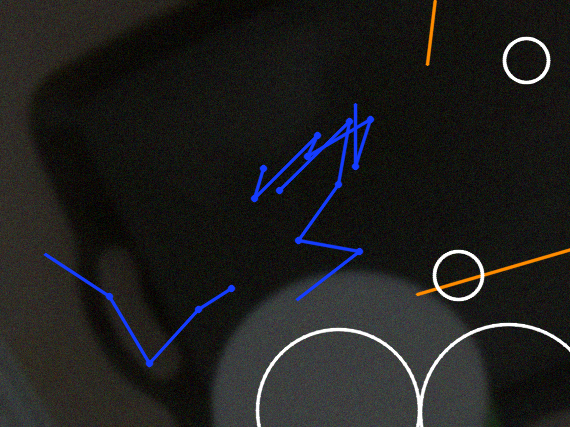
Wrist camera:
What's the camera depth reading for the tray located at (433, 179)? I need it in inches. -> 12.9
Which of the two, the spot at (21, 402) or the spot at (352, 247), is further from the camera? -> spot at (21, 402)
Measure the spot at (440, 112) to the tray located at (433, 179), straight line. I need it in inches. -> 1.4
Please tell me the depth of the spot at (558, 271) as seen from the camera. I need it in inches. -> 13.0
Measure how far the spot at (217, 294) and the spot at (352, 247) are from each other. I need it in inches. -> 3.3
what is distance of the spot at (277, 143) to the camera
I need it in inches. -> 13.1
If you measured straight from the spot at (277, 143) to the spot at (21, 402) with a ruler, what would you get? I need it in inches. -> 16.3
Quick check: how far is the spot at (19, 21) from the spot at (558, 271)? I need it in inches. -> 13.6
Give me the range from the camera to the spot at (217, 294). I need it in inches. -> 14.1
